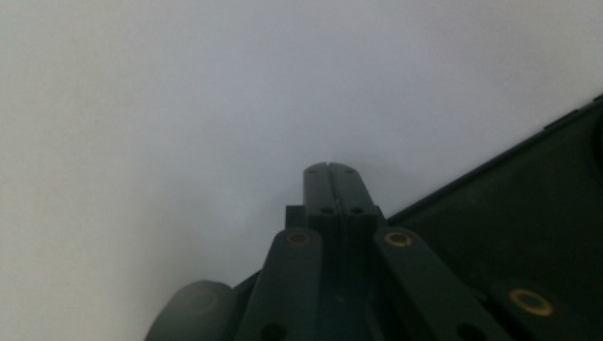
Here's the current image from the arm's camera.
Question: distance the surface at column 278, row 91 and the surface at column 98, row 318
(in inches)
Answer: 5 in.

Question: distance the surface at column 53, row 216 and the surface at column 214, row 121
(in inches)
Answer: 3 in.

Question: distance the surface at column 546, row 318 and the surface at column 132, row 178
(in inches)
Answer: 5 in.

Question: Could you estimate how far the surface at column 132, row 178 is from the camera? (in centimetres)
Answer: 13 cm.

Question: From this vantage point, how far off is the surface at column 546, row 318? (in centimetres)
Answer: 5 cm.

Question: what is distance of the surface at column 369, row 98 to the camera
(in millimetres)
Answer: 114 mm.

